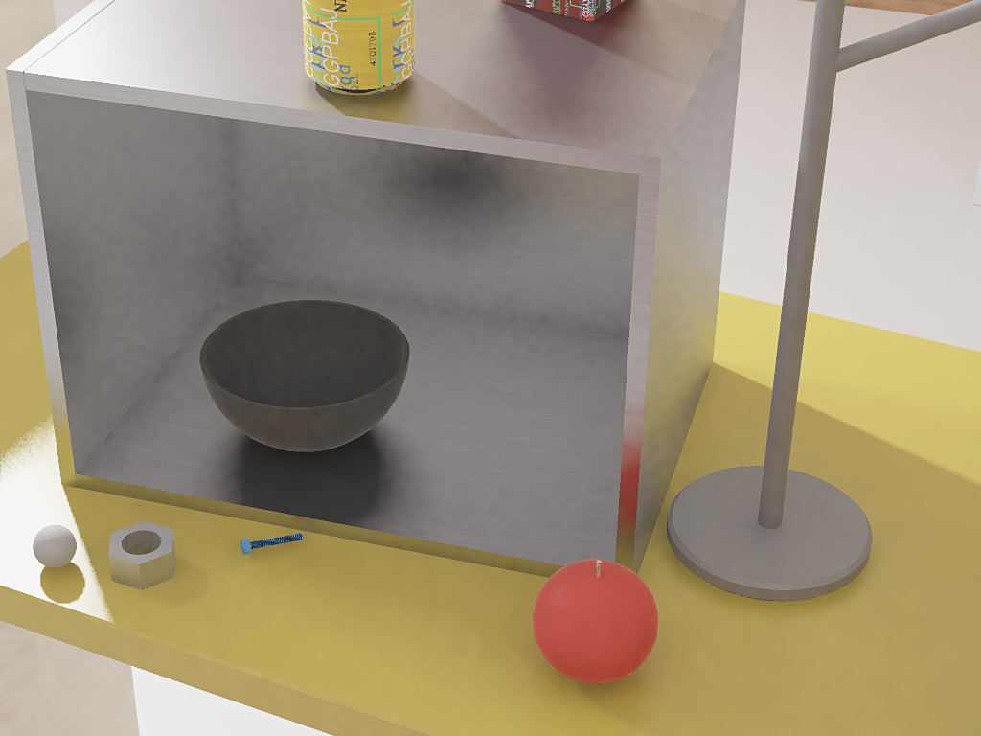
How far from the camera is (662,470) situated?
119.5cm

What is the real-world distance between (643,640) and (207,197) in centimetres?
51.7

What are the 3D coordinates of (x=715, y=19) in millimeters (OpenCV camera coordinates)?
(140, -217, 1155)

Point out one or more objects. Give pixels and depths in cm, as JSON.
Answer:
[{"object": "bolt", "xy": [266, 542], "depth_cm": 117.4}, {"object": "bowl", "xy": [305, 372], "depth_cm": 130.9}]

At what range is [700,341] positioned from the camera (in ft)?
4.208

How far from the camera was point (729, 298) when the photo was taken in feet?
4.774

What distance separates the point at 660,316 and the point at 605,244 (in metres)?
0.278

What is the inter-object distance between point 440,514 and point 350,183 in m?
0.308

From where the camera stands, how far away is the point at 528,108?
103.9 centimetres

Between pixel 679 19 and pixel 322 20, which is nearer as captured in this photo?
pixel 322 20

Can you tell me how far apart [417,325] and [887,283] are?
1881 millimetres

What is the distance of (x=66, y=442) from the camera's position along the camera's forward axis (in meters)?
1.212

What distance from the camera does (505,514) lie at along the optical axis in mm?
1194

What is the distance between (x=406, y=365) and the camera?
123.5cm

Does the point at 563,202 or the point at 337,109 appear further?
the point at 563,202

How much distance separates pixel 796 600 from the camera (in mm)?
1141

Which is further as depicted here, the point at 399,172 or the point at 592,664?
the point at 399,172

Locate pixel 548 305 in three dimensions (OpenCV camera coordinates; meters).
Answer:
(0.043, -0.047, 1.388)
